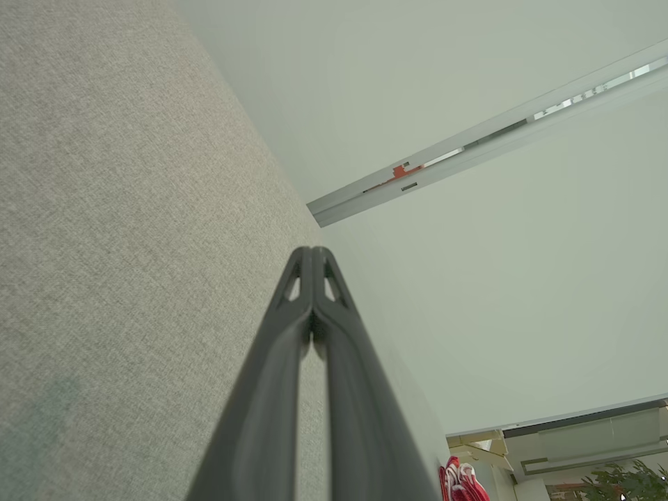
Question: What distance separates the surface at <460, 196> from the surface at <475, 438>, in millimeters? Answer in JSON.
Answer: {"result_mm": 995}

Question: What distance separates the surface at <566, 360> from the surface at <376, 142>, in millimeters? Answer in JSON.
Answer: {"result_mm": 853}

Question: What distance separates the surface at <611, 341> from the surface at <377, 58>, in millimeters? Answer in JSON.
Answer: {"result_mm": 972}

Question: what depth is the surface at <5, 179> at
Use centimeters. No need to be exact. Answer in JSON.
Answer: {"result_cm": 13}

